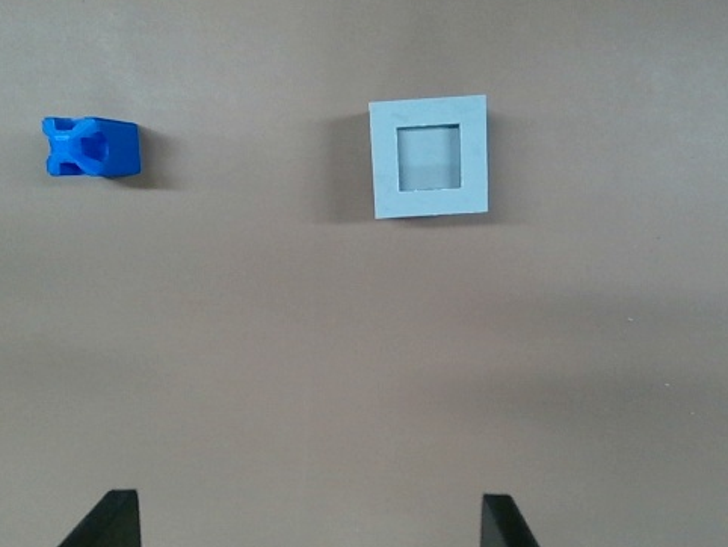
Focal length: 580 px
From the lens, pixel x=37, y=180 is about 543 mm away.
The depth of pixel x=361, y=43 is 519 mm.
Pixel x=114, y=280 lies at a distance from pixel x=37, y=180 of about 116 mm.
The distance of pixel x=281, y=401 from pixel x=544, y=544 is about 311 mm.
